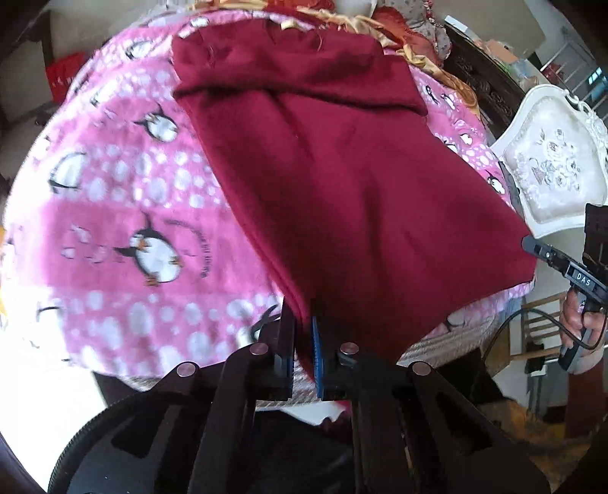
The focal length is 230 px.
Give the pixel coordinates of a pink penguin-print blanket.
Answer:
[144,198]

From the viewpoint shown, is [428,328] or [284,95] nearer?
[428,328]

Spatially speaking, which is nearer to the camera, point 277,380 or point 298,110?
point 277,380

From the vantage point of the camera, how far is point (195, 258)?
0.167m

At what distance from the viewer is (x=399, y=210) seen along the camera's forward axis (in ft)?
0.737

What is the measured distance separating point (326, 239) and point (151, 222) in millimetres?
148

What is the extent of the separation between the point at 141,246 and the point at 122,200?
49 millimetres

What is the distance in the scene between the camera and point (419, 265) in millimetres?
204

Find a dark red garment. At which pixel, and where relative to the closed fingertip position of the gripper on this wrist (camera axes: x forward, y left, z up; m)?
(342, 182), offset (0.088, -0.040, 0.099)

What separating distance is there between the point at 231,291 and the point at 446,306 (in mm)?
199

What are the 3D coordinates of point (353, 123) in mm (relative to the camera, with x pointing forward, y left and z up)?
(257, -66, 157)

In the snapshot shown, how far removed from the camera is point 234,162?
7.58 inches

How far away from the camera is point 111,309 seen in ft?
0.418

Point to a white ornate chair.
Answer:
[550,167]

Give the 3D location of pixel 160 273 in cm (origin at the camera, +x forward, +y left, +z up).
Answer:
(15.4, 10.6, -1.9)

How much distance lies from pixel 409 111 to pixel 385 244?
0.864 ft

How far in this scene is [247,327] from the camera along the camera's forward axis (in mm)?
162

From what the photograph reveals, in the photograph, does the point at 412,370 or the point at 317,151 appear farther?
the point at 317,151

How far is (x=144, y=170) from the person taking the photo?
173 millimetres

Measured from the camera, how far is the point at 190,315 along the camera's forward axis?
0.500 ft
